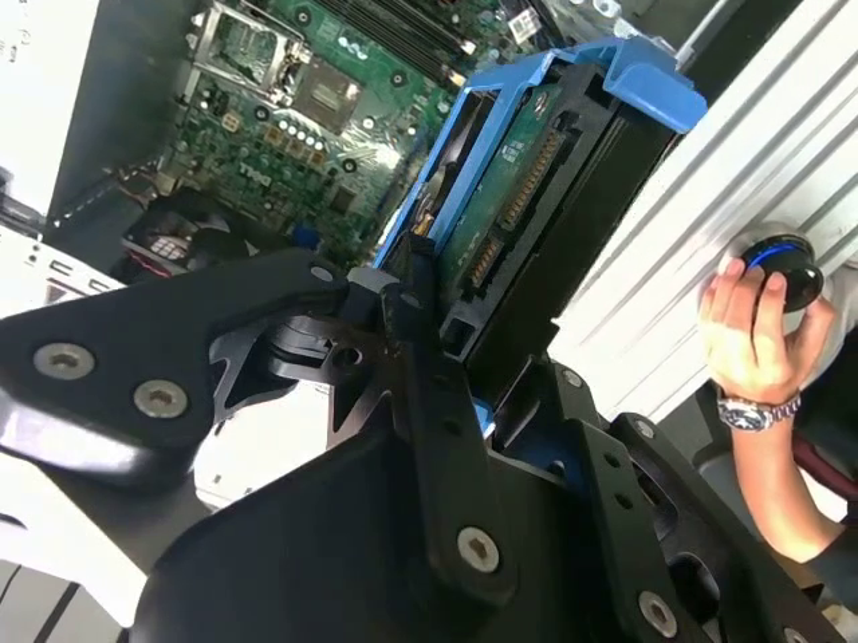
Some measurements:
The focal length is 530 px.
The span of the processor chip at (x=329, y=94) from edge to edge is 41 millimetres.
